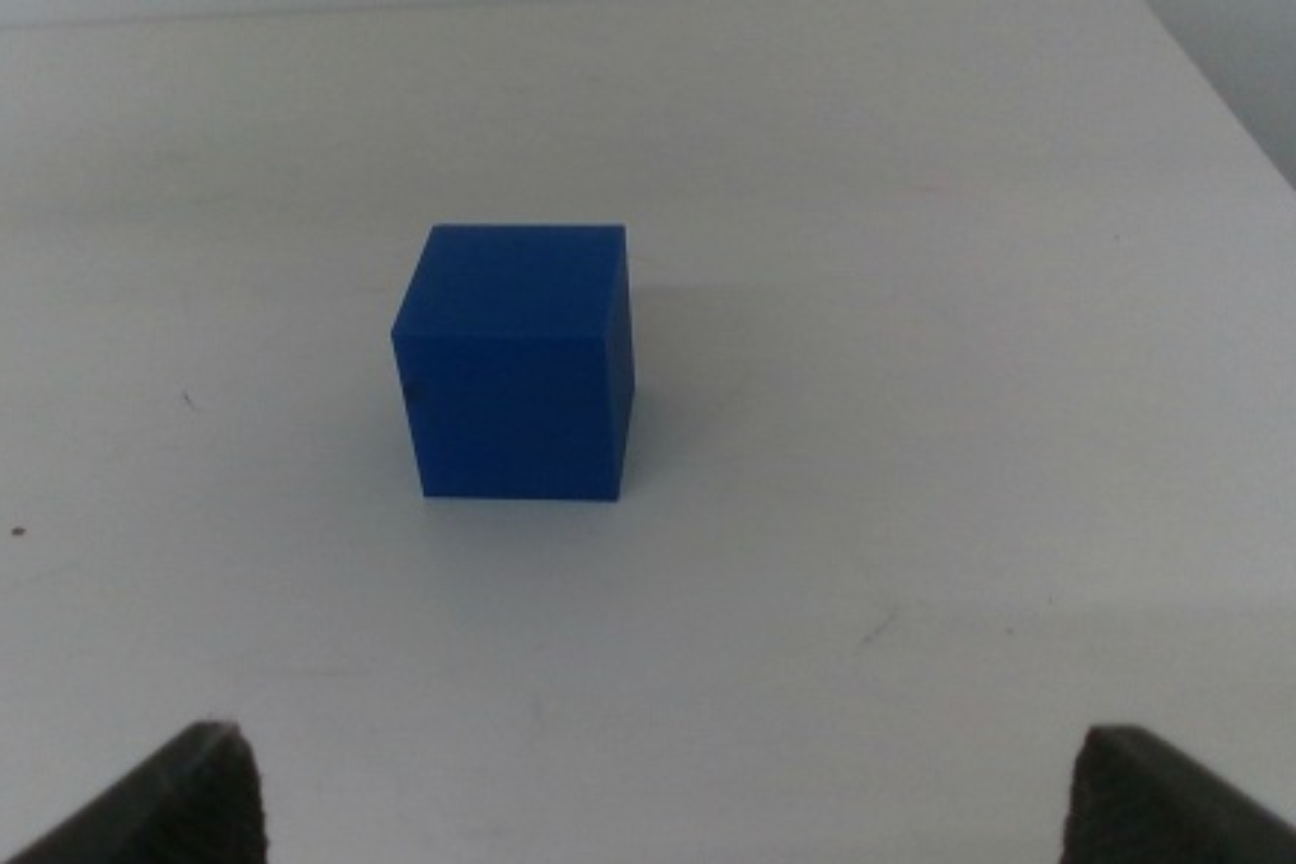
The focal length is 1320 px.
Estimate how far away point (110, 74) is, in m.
0.579
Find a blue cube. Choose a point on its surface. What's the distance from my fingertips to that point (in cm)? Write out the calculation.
Where the fingertips would meet: pixel (658, 823), depth ≈ 11.9 cm
Blue cube: pixel (512, 362), depth ≈ 31.1 cm
Ahead = object depth − fingertip depth = 31.1 − 11.9 = 19.2 cm
Right of the fingertips ≈ -2.2 cm
Down from the fingertips ≈ -5.6 cm
Total distance = √(ahead² + right² + down²) = √(19.2² + (-2.2)² + (-5.6)²) = 20.1 cm
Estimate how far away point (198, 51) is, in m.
0.595
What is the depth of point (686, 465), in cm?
34.3
